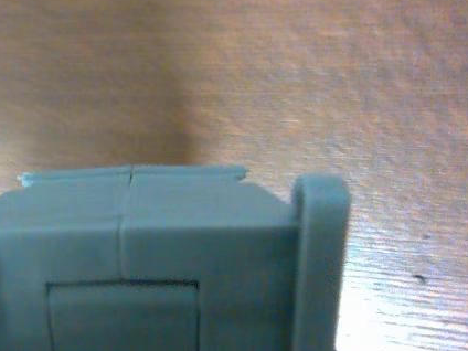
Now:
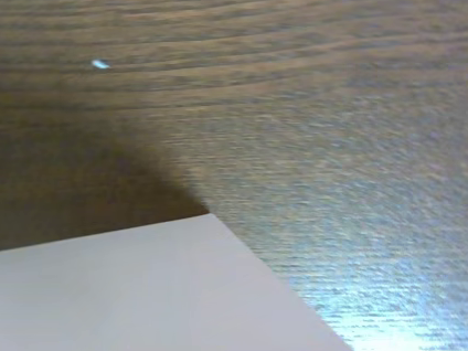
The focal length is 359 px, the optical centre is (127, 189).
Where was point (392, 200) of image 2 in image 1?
out of view
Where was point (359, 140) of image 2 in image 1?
out of view
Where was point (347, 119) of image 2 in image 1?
out of view
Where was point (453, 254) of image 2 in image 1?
out of view
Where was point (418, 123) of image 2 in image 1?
out of view
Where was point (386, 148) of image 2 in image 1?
out of view
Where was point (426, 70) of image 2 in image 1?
out of view
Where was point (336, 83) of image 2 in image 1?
out of view
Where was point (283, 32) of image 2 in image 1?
out of view
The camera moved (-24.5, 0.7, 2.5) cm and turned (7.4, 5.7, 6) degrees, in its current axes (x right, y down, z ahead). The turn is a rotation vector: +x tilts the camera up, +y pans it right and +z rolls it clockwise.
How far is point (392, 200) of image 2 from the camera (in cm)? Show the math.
In image 1: out of view, so can't triangulate
Depth: about 13.0 cm
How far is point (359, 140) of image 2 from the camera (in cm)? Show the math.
In image 1: out of view, so can't triangulate
Depth: about 12.9 cm
